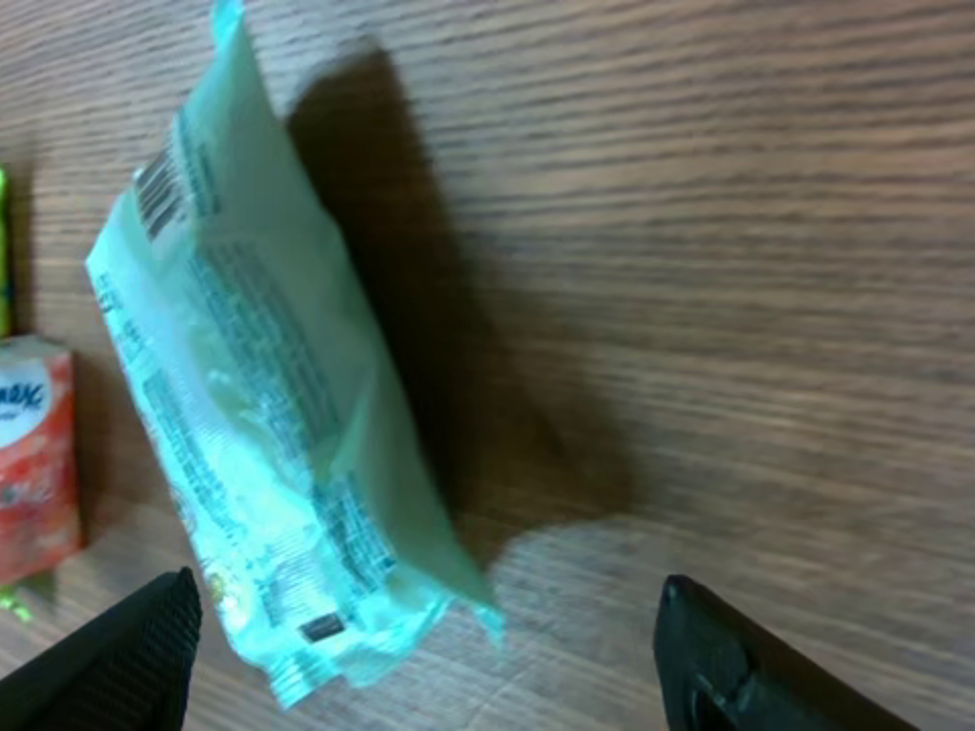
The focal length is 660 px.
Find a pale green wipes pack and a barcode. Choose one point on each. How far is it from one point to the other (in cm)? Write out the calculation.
Pale green wipes pack: pixel (267, 394), depth ≈ 11.2 cm
Barcode: pixel (159, 191), depth ≈ 12.1 cm
Offset in the image plane ≈ 4.3 cm
Depth offset = 12.1 - 11.2 = 0.9 cm
Distance = √(offset in the image plane² + depth offset²) = √(4.3² + 0.9²) = 4.4 cm
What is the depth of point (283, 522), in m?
0.118
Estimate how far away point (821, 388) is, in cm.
10.2
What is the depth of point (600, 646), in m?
0.130
